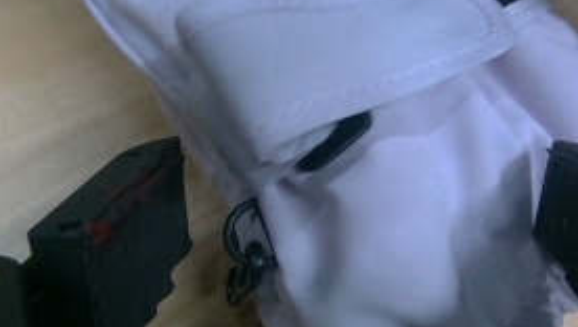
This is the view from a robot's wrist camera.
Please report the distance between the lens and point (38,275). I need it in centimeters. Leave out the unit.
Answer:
6.5
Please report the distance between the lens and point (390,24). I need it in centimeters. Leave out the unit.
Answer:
9.3
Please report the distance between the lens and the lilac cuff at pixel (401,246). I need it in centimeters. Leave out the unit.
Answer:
8.1
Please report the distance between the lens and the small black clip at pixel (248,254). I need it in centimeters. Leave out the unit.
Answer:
8.9
